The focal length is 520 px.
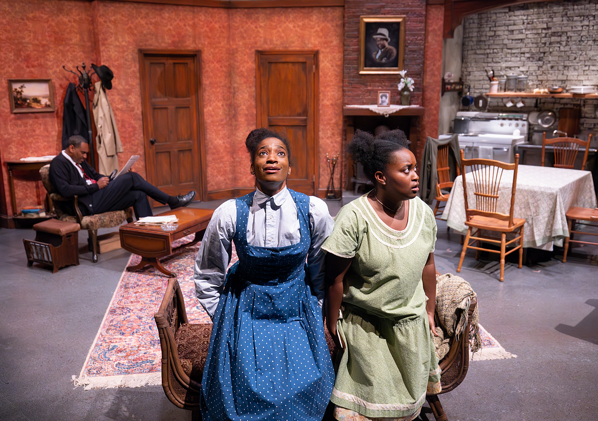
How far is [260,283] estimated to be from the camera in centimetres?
206

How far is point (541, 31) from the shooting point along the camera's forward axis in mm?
8070

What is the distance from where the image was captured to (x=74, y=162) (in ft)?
17.1

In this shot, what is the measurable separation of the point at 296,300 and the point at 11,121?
18.5ft

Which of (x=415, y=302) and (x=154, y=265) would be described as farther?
(x=154, y=265)

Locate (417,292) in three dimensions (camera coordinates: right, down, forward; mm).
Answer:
(485, 337, 2137)

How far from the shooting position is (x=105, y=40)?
21.8 ft

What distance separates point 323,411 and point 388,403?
26 centimetres

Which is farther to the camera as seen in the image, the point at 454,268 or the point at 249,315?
the point at 454,268

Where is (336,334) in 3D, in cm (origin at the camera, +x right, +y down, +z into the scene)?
(15, 51, 213)

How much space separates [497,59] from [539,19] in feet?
2.69

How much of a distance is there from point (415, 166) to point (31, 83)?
229 inches

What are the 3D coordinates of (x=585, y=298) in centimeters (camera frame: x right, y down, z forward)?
(227, 70, 412)

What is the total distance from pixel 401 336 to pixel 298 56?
20.1ft

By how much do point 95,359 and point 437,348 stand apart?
2.11m

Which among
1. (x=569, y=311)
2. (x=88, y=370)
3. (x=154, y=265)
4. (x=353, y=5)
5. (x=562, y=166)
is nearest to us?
(x=88, y=370)

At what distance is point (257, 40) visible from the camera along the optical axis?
7.51 meters

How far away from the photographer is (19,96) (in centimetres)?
631

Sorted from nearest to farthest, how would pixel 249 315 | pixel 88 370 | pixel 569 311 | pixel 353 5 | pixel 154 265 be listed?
pixel 249 315 < pixel 88 370 < pixel 569 311 < pixel 154 265 < pixel 353 5

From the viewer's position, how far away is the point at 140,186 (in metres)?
5.46

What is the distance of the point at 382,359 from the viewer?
208cm

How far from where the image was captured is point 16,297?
14.0 feet

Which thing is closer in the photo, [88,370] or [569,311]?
[88,370]
